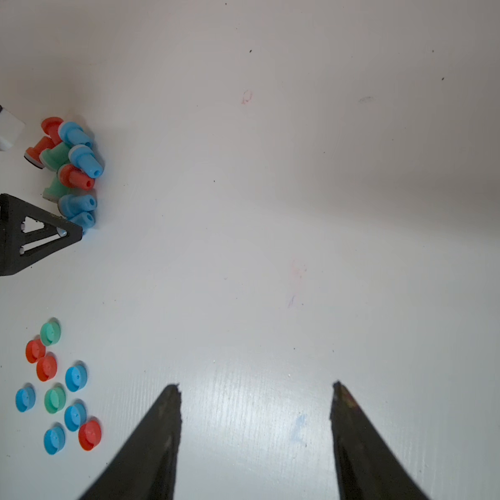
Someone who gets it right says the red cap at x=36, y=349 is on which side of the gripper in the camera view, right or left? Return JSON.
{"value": "left"}

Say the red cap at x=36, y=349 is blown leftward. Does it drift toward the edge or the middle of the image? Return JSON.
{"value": "the edge"}

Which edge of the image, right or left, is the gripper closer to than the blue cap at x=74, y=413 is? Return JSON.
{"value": "right"}

